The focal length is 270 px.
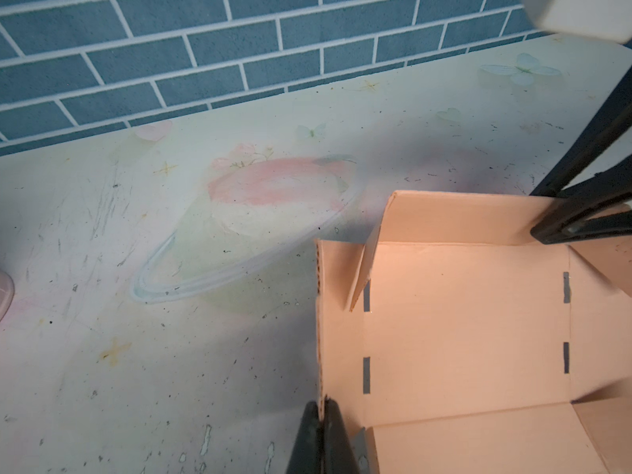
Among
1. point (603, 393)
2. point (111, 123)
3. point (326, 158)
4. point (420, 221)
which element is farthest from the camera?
point (111, 123)

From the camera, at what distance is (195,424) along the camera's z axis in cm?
17.8

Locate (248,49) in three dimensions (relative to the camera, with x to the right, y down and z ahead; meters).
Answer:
(-0.095, -0.246, 0.394)

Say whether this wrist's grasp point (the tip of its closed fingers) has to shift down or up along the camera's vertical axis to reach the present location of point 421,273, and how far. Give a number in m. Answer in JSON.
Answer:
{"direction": "up", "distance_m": 0.036}

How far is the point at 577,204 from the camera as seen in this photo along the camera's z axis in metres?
0.118

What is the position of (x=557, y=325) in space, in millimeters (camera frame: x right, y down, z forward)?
(147, 50, 155)

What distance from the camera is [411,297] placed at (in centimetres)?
14.5

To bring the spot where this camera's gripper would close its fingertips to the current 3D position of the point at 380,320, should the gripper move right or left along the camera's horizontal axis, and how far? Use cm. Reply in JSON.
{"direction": "right", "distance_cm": 3.3}

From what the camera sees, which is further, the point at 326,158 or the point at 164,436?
the point at 326,158

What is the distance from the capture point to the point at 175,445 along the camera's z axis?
0.564 ft

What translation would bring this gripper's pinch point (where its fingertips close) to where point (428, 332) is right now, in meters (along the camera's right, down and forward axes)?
(0.061, -0.006, 0.053)

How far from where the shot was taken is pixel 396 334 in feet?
0.468

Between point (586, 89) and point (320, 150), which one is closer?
point (320, 150)

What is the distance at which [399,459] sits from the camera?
13.3 centimetres

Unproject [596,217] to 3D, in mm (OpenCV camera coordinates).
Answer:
(139, -9, 129)

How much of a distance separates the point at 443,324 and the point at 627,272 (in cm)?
11.0

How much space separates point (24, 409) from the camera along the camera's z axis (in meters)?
0.190

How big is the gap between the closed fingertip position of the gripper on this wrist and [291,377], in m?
0.111

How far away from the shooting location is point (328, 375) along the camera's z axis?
111mm

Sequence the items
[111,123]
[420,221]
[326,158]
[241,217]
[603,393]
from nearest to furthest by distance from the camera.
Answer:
[420,221] → [603,393] → [241,217] → [326,158] → [111,123]

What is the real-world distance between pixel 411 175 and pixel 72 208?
388 millimetres

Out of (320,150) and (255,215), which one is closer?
(255,215)

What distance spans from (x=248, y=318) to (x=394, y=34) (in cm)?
47.8

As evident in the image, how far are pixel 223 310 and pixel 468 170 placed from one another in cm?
30.2

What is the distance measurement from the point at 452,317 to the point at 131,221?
12.46 inches

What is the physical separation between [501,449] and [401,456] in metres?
0.059

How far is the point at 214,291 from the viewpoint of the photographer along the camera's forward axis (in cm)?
23.7
